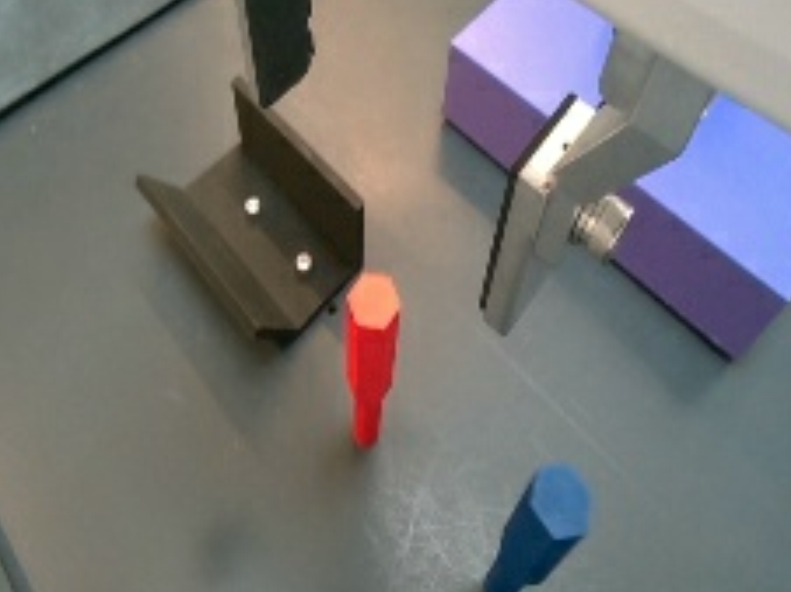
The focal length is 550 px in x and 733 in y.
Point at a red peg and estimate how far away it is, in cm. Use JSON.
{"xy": [372, 362], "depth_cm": 24.1}
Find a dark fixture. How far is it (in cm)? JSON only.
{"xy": [260, 236], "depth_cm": 36.4}
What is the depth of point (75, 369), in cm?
32.8
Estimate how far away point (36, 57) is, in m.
0.43
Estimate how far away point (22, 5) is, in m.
0.42
